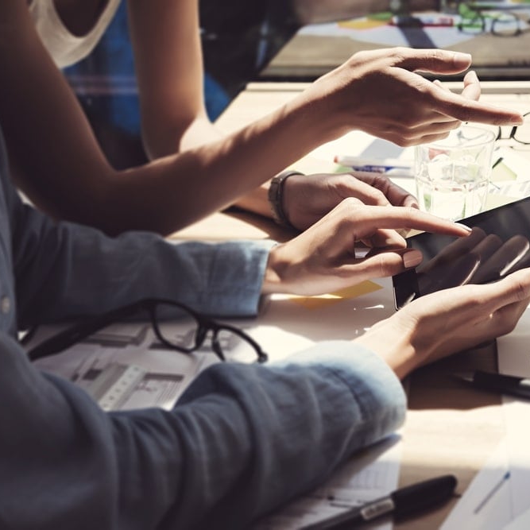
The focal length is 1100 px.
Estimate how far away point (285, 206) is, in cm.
97.0
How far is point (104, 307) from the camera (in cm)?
86.9
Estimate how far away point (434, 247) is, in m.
0.800
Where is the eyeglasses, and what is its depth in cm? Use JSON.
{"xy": [164, 326], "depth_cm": 83.5}
